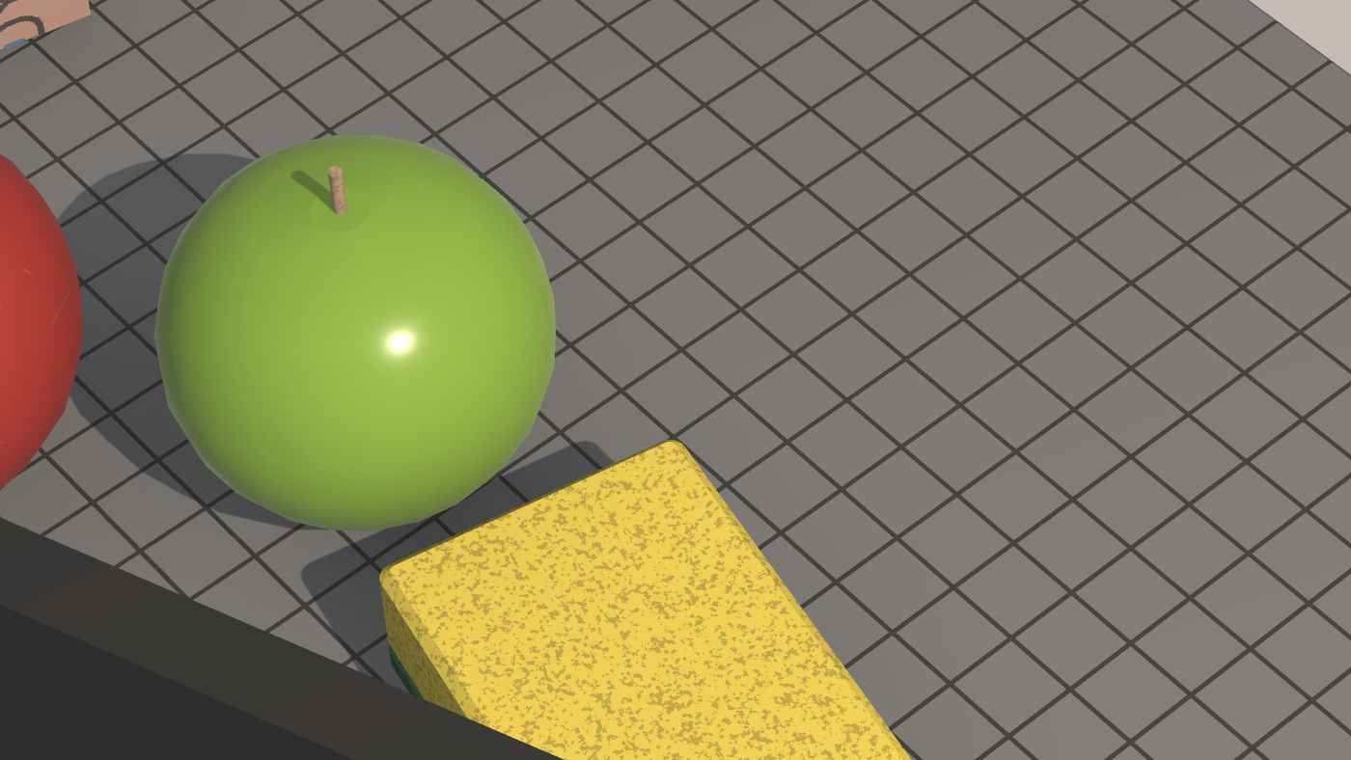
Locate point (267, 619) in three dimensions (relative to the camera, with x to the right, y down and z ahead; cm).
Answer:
(-7.6, 4.5, 74.3)

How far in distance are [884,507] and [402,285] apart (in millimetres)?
108

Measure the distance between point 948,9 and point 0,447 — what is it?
0.231m

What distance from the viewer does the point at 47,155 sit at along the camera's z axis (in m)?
0.819

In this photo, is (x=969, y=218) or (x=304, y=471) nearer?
(x=304, y=471)

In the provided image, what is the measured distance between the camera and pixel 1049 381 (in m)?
0.775

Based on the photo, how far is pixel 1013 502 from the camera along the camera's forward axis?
75.6 cm

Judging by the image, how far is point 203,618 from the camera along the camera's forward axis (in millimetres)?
595

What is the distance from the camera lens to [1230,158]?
81.0 centimetres

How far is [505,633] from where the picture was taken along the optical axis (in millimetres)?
704

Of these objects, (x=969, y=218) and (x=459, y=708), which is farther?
(x=969, y=218)

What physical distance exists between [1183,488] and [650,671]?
0.120m

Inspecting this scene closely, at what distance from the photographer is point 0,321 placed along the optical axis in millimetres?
716

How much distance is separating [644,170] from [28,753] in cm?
22.9

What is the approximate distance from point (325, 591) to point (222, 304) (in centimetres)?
6.5

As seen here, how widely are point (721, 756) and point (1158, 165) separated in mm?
187

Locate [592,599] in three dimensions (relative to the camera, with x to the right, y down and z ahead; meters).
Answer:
(-0.015, 0.039, 0.709)

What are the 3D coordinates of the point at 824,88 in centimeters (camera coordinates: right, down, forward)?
(3.1, -6.0, 82.5)

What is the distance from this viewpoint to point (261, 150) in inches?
32.21

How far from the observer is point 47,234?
2.406 feet
